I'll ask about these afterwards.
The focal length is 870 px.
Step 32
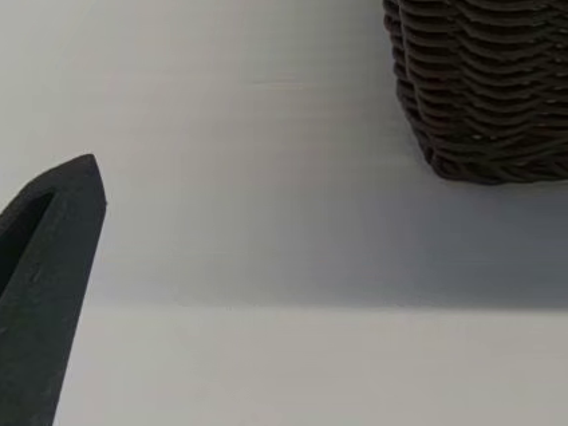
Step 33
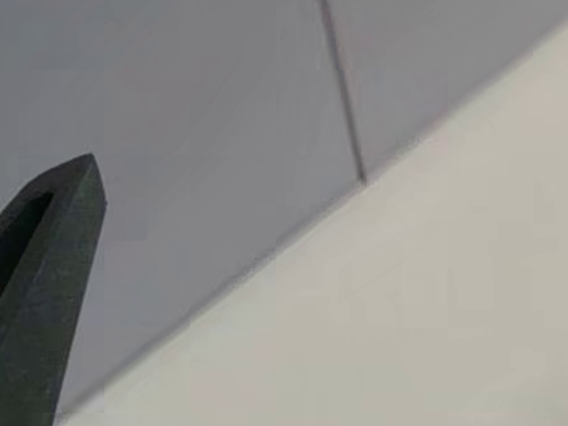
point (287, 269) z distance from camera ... 51 cm
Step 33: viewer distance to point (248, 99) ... 42 cm
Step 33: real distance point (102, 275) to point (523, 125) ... 27 cm
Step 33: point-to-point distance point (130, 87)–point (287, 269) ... 17 cm
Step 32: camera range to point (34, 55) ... 36 cm
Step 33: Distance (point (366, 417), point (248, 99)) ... 17 cm
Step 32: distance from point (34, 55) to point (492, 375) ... 23 cm
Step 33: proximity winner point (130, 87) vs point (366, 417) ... point (130, 87)
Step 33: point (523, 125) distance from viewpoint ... 53 cm
